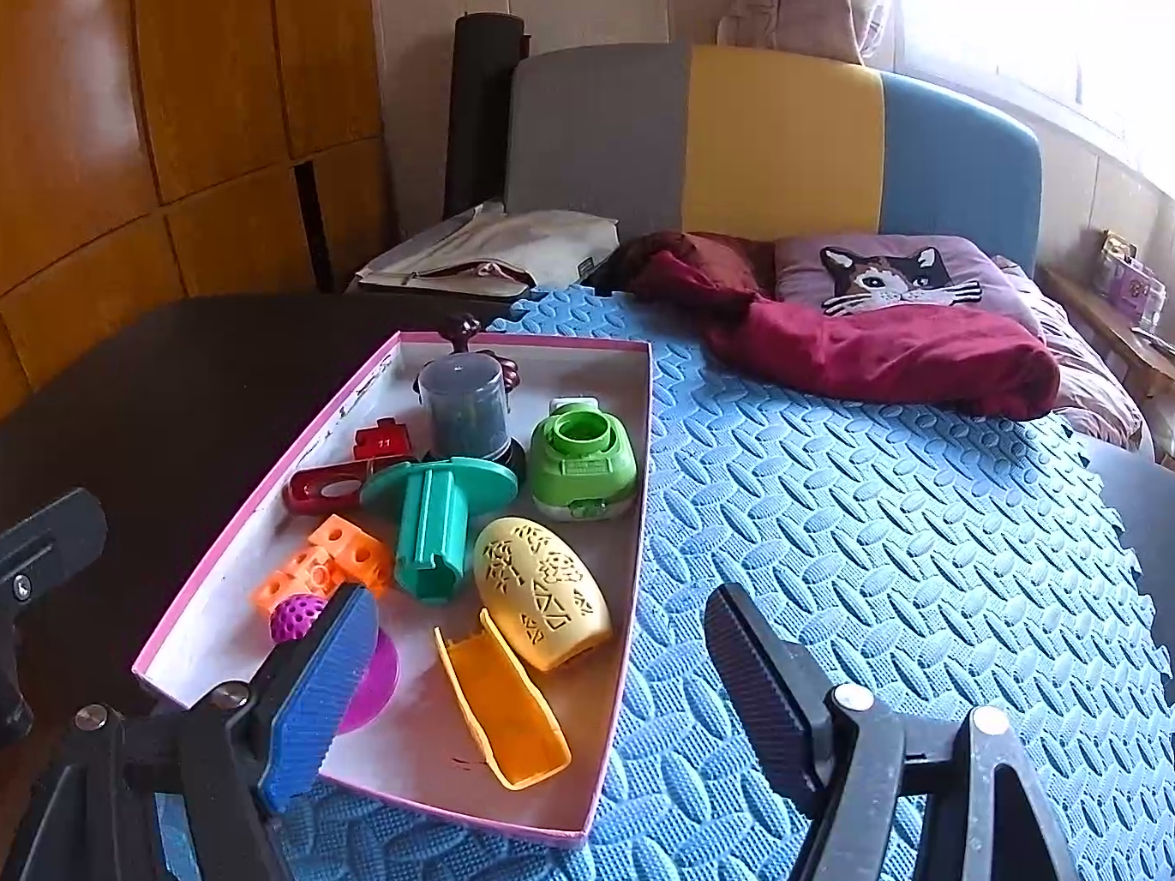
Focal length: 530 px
- How much is the width of the yellow oval shell, in centimeters? Just the number.
= 4.1
- The cat pillow at (848, 272) is how far from the purple toy at (296, 614), in centimeters? Just the number.
= 80.6
- I want to know how far the cat pillow is from the camera. Answer in centimeters. Just the number.
= 66.2
- The orange toy at (362, 555) and the pink-edged box: which of them is farther from the lens?
= orange toy
